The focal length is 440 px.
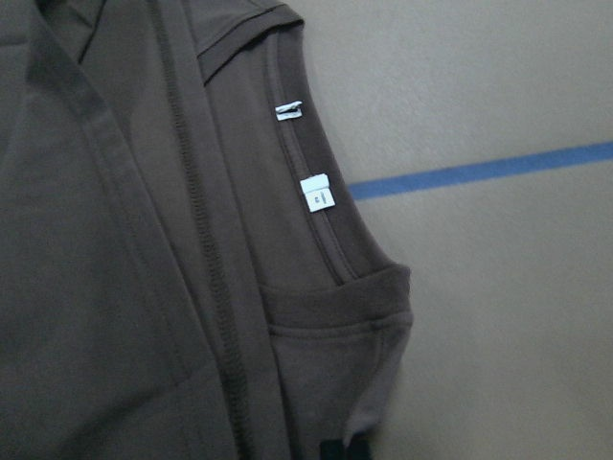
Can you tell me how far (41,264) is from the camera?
0.219 meters

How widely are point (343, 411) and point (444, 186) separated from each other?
0.115 metres

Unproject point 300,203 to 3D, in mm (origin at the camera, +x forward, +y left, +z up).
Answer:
(214, 4, 12)

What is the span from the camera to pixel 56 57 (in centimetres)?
25.6

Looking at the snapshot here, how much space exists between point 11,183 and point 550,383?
0.275 m

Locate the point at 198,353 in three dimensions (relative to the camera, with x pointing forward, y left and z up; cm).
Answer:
(19.4, 4.8, -5.5)

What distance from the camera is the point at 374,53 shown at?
258 millimetres

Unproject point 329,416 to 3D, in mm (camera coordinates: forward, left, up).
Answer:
(178, -9, -76)

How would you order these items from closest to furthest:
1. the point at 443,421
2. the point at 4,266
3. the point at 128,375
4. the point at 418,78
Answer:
1. the point at 443,421
2. the point at 128,375
3. the point at 4,266
4. the point at 418,78

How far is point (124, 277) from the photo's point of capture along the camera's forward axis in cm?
21.3

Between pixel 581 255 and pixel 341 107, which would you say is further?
pixel 341 107

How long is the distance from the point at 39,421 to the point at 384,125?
213mm

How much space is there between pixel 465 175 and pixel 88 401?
0.661ft

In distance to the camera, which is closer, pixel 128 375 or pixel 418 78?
pixel 128 375

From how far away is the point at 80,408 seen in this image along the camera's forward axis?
7.46 inches

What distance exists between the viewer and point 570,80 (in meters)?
0.238

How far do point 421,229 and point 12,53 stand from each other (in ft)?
0.854

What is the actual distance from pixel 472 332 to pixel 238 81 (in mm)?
175

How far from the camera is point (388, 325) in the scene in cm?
18.6

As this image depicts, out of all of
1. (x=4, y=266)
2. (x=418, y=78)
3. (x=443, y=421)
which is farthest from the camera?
(x=418, y=78)

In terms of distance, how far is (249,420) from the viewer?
0.181 m

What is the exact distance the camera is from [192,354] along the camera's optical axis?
0.194 meters
